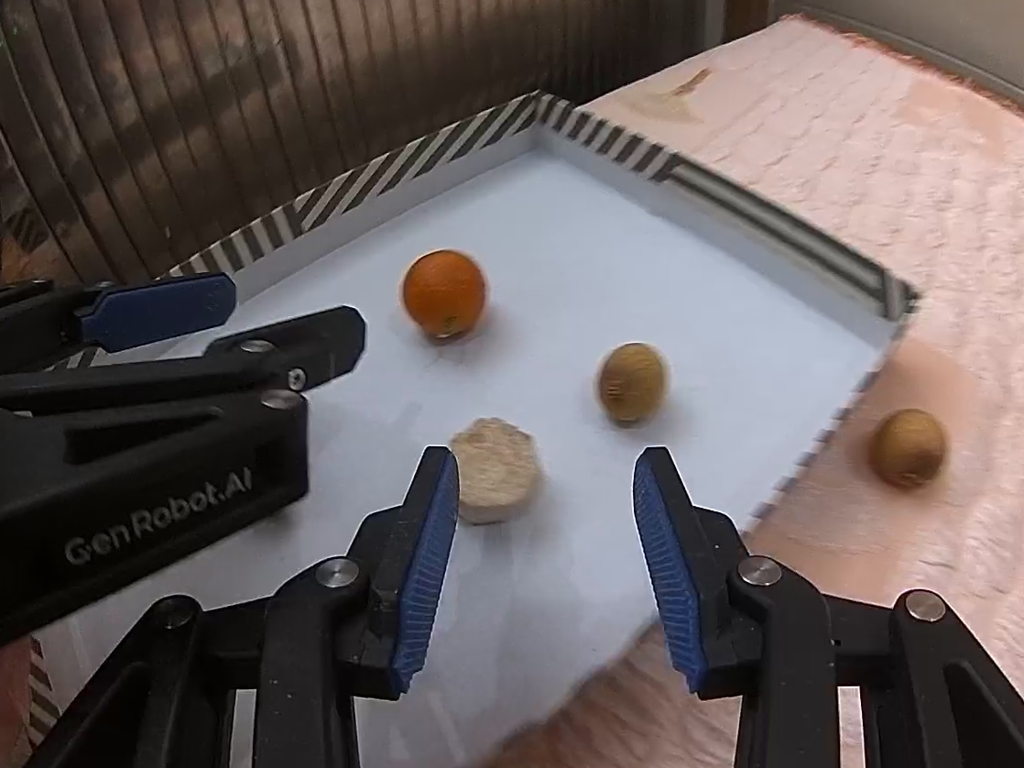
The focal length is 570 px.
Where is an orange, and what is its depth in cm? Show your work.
Pixel: (442, 293)
Endpoints: (414, 262), (475, 323)
Size in the image = √((475 − 414)² + (323 − 262)²) = 86 px
Actual size ≈ 3.2 cm
Depth = focal length × actual size / size in the image = 570 × 3.2 / 86 = 21.2 cm
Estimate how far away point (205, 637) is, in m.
0.061
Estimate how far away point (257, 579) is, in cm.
15.2
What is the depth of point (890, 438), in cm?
15.5
